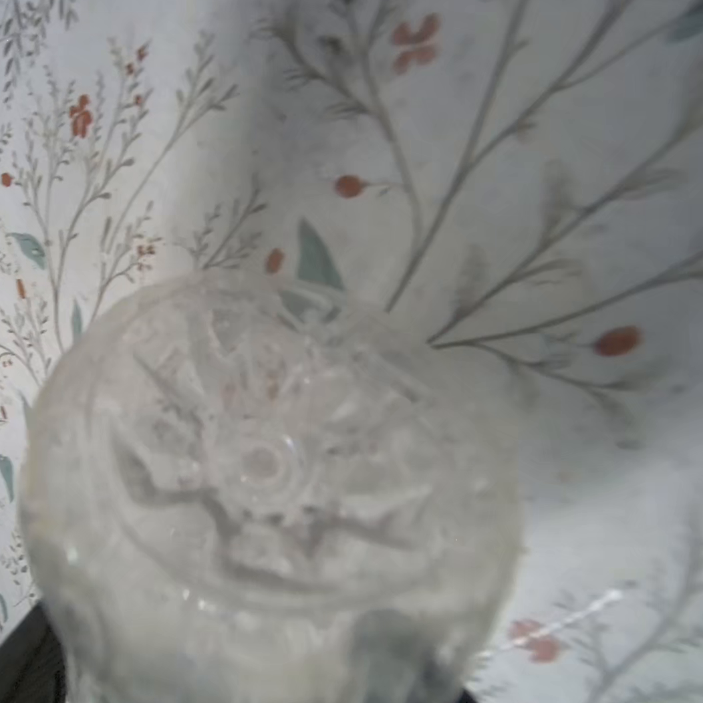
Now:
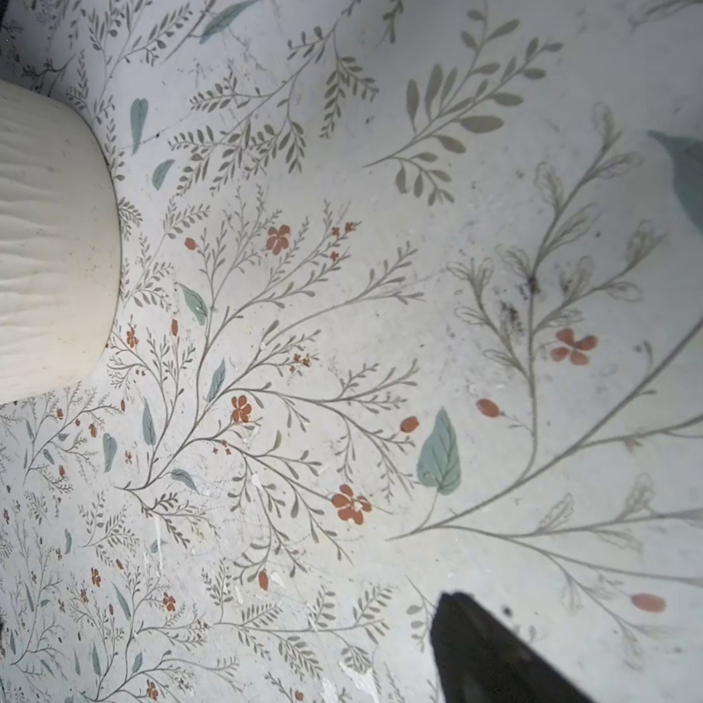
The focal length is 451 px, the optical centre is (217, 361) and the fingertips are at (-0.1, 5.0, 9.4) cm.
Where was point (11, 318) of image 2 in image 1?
out of view
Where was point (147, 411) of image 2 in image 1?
[25, 405]
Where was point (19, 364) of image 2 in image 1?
out of view
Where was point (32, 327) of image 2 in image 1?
out of view
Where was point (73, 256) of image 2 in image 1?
out of view
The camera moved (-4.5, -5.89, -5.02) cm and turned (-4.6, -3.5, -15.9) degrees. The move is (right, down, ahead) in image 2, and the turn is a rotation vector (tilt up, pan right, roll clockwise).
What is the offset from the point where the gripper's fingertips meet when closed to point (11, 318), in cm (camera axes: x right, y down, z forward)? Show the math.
In image 1: out of view, so can't triangulate
Depth by eye ≈ 26.9 cm
Right of the camera ≈ -12.3 cm
Down from the camera ≈ -2.4 cm
Offset = (right, down, depth) − fingertips = (-12.3, -2.4, 26.9) − (-0.1, 5.0, 9.4) = (-12.2, -7.4, 17.5) cm
Between the fingers? no
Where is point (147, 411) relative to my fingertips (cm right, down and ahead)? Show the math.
In image 1: (25, 405)
Lens distortion: small
Corrected for the turn = (25, 405) rotated by (4.6, 3.5, 15.9) degrees = (57, 319)
Disparity in y = 319 − 411 = -92 px
Pixels from centre = 319 − 361 = -42 px
Depth = (focal length × move down − pixels from centre × move ahead) ÷ disparity = (451 × (-5.89) − (-42) × (-5.02)) ÷ (-92) = (-2656.39 − 210.84) ÷ (-92) = -2867.23 ÷ (-92) = 31.2 cm
Right of the camera ≈ -4.8 cm
Down from the camera ≈ 3.3 cm
Offset = (right, down, depth) − fingertips = (-4.8, 3.3, 31.2) − (-0.1, 5.0, 9.4) = (-4.7, -1.7, 21.8) cm
Between the fingers? no
